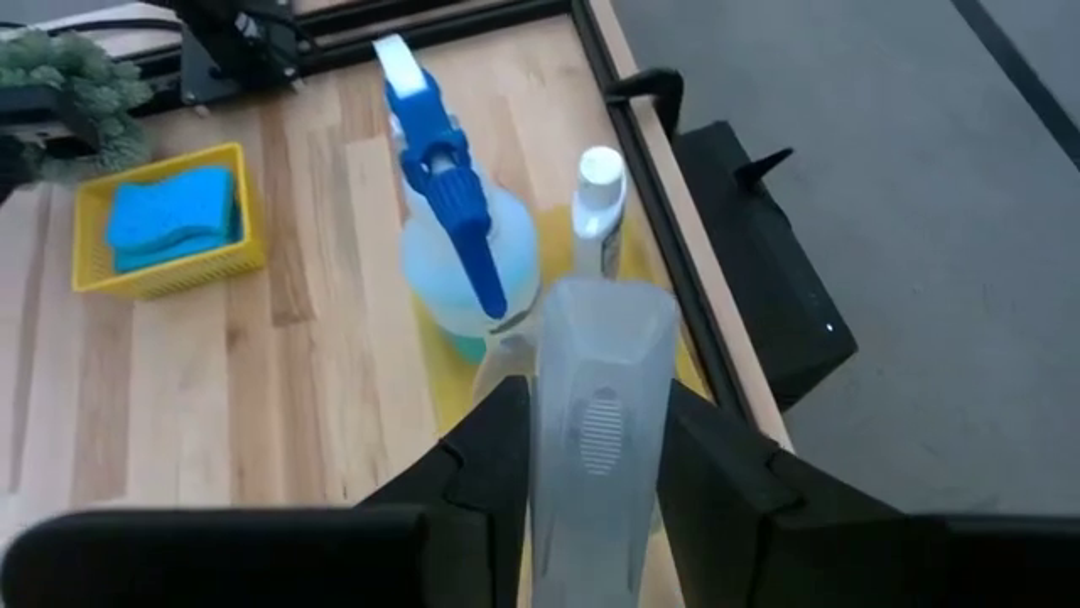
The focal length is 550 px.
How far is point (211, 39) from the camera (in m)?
0.54
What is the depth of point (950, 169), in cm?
142.0
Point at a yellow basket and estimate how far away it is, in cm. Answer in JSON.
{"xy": [166, 220], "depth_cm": 48.1}
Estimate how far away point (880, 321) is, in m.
1.28
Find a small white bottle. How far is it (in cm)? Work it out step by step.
Pixel: (598, 201)
Edges: (573, 209), (624, 213)
Size in pixels = √((624 - 573)² + (213 - 209)²) = 51 px
True size ≈ 3.2 cm
Depth = focal length · true size / size in pixels = 550 · 3.2 / 51 = 34.5 cm
